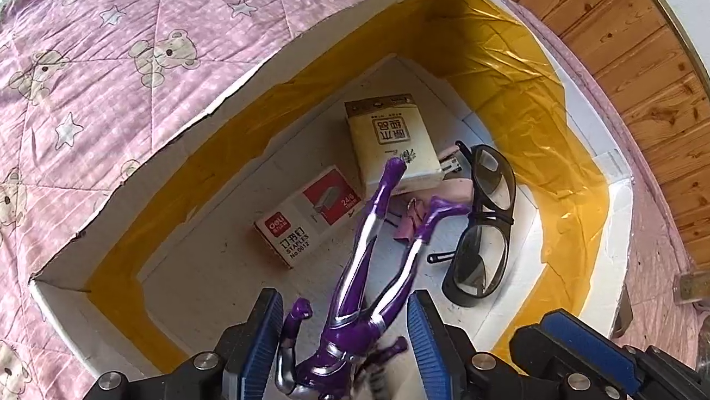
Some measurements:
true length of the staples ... 68 millimetres
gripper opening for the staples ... 36 millimetres
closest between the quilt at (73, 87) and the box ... the box
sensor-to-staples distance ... 214 millimetres
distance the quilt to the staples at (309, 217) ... 227 millimetres
